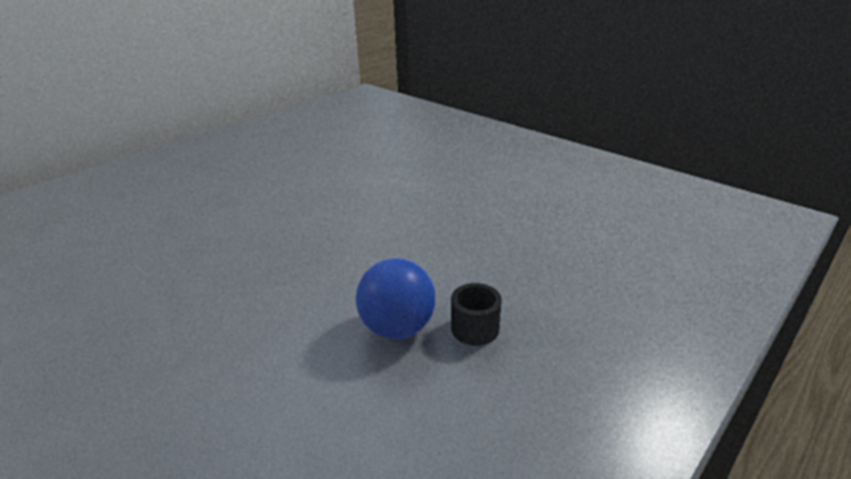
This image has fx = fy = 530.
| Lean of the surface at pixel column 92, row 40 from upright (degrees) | 0 |
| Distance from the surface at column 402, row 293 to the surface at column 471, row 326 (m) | 0.055 |
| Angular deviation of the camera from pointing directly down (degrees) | 57 |
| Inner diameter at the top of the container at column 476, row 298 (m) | 0.027 |
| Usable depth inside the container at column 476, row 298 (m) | 0.024 |
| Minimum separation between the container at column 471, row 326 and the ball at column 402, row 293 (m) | 0.011 |
